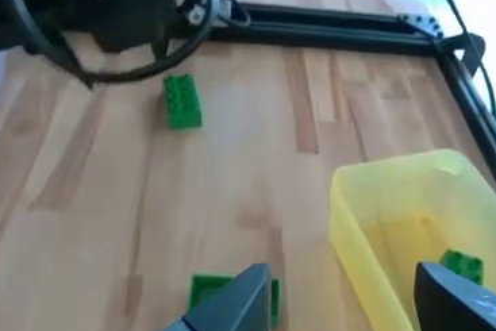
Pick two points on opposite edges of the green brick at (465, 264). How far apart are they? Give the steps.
Physical span ≈ 3.4 cm
Edge pixels: (444, 255), (483, 273)
Span in the image = √((483 − 444)² + (273 − 255)²) = 43 px
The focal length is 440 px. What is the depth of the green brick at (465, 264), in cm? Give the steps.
Depth = focal length × physical span ÷ span in the image = 440 × 3.4 ÷ 43 = 34.8 cm
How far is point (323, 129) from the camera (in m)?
0.48
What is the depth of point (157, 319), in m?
0.32
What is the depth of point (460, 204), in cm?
38.7
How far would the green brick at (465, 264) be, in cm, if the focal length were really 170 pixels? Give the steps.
Depth = focal length × physical span ÷ span in the image = 170 × 3.4 ÷ 43 = 13.4 cm
